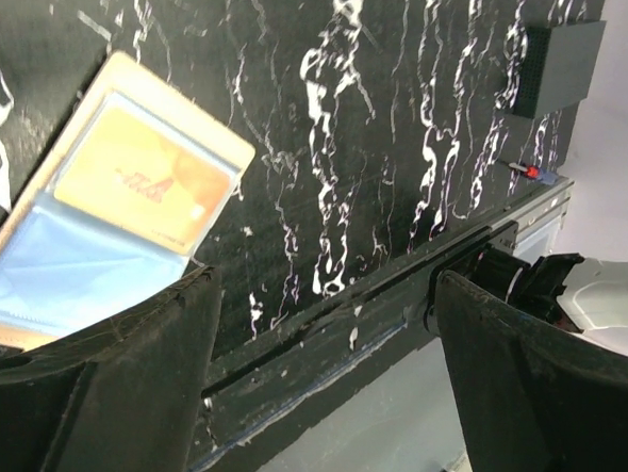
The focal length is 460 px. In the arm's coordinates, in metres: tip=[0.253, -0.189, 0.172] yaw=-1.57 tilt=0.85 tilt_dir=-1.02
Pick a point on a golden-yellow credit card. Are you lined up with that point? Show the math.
Golden-yellow credit card: pixel (151, 184)
Going straight down, the gripper lands at: (134, 162)
Error right in the picture: about 0.007 m
Error up in the picture: about -0.015 m
Picture right, in the arm's axes = (cos(yaw), sin(yaw)) = (cos(-1.57), sin(-1.57)) = (0.001, -1.000)
Picture up, in the arm's axes = (-sin(yaw), cos(yaw)) = (1.000, 0.001)
Move = error right * picture right + error up * picture up = 0.007 * (0.001, -1.000) + (-0.015) * (1.000, 0.001) = (-0.015, -0.007) m
Goal = tip + move = (0.253, -0.189) + (-0.015, -0.007) = (0.238, -0.196) m
Distance to move = sqrt((-0.015)^2 + (-0.007)^2) = 0.017 m
Lined up (within 0.02 m)? 0.017 < 0.02, so yes
